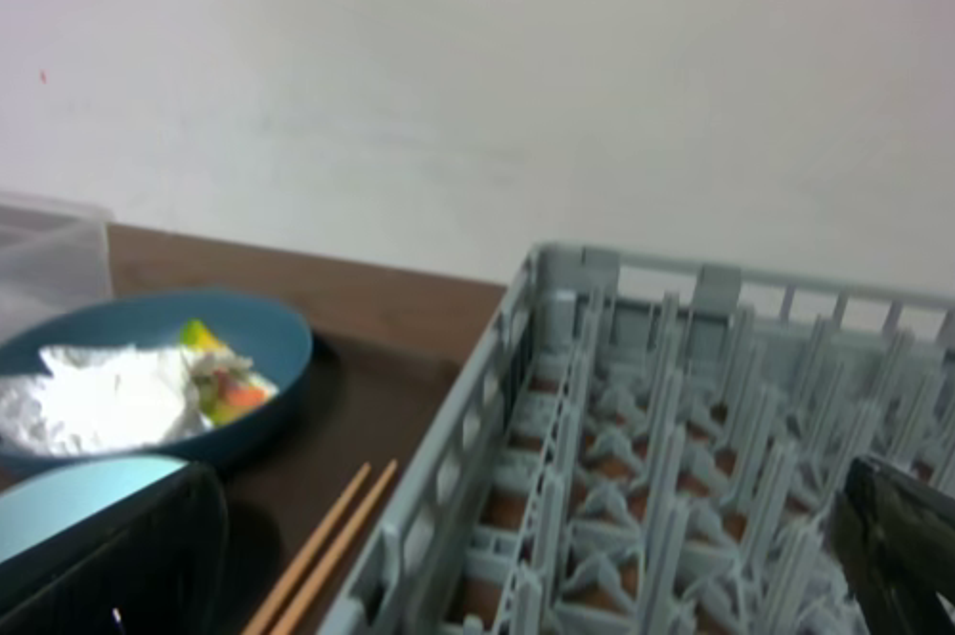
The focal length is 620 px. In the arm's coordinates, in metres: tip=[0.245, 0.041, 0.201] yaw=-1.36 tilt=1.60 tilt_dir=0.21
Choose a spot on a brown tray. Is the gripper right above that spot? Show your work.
Brown tray: pixel (377, 389)
Where the gripper would land: below the picture
Error right in the picture ≈ -0.100 m
Error up in the picture ≈ 0.330 m
Picture right, in the arm's axes = (cos(yaw), sin(yaw)) = (cos(-1.36), sin(-1.36)) = (0.209, -0.978)
Picture up, in the arm's axes = (-sin(yaw), cos(yaw)) = (0.978, 0.209)
Move = error right × picture right + error up × picture up = -0.100 × (0.209, -0.978) + 0.330 × (0.978, 0.209) = (0.302, 0.167) m
Target = tip + move = (0.245, 0.041) + (0.302, 0.167) = (0.547, 0.208) m
Distance to move = √(0.302² + 0.167²) = 0.345 m
Lined up (within 0.02 m)? 0.345 ≥ 0.02, so no
